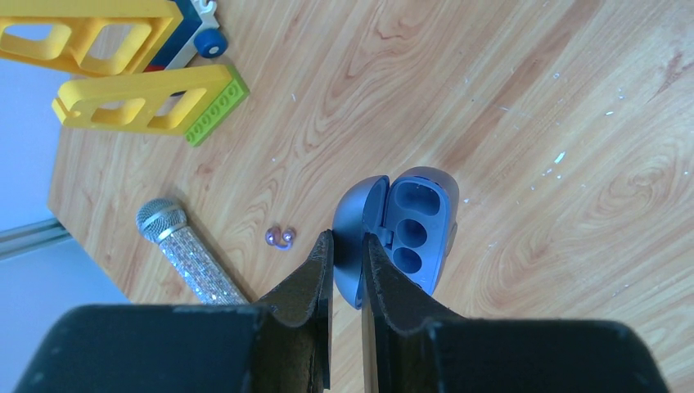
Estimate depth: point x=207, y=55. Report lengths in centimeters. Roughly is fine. 33 centimeters
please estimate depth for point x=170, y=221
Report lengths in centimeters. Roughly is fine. 39 centimeters
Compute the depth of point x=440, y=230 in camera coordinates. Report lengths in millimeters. 145 millimeters
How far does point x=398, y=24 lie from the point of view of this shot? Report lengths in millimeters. 264 millimeters
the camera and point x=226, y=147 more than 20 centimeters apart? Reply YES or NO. YES
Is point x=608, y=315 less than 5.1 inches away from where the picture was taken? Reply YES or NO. NO
